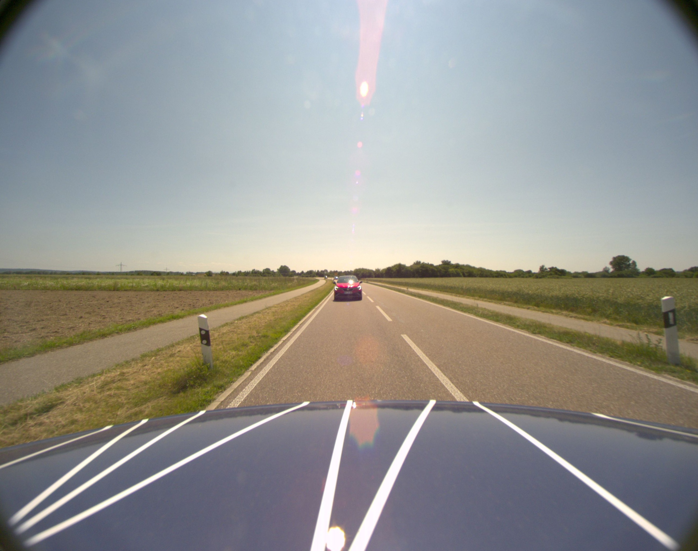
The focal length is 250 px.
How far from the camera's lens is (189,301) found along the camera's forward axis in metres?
20.5

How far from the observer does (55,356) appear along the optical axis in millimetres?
6356

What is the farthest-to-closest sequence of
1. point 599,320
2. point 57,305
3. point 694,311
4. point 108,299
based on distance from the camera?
point 108,299, point 57,305, point 599,320, point 694,311

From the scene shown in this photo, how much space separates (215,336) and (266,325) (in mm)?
1564

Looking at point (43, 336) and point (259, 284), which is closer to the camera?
point (43, 336)

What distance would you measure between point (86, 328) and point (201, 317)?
13.3ft

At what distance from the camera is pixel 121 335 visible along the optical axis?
8.23 metres

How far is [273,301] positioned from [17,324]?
12241mm

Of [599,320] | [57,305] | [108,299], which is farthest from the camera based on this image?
[108,299]

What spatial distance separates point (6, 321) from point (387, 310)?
1757 centimetres

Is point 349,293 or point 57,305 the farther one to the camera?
point 57,305

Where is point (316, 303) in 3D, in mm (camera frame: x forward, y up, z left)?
(14525, -1508, 2028)

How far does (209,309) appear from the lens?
1430 cm

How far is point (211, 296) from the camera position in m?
24.7

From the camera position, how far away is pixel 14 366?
5.58 metres

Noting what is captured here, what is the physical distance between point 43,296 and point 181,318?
2541 centimetres

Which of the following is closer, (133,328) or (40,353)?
(40,353)

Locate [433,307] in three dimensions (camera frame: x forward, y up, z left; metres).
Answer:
(12.05, -1.43, -4.10)

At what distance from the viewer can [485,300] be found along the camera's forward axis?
19135mm

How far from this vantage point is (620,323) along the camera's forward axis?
33.3ft

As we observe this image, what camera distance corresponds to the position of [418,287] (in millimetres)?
38603

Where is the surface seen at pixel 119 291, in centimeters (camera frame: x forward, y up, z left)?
(3052, -168, 2870)

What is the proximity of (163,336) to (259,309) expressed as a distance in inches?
259
